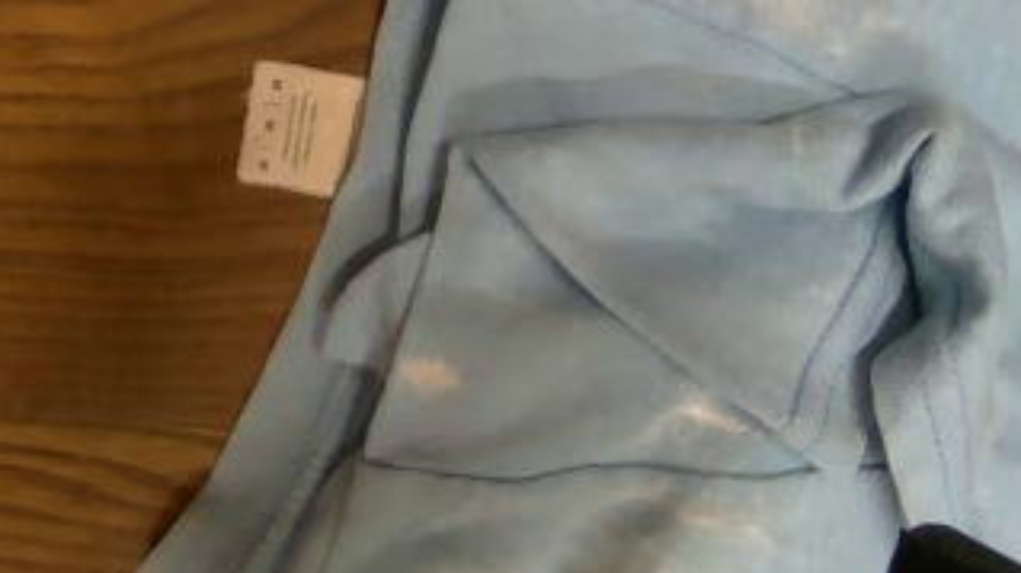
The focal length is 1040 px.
When the light blue T-shirt at (875, 222) is moved to the small white tag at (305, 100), does it go right or left in the photo?
[A] left
[B] right
-> [A] left
Is the 0.01 metres opening of the gripper too small for the small white tag?
[A] No
[B] Yes
-> [B] Yes
Which vertical direction in the image is the small white tag from the light blue T-shirt at (875, 222)? Pick up or down.
[A] down
[B] up
-> [B] up
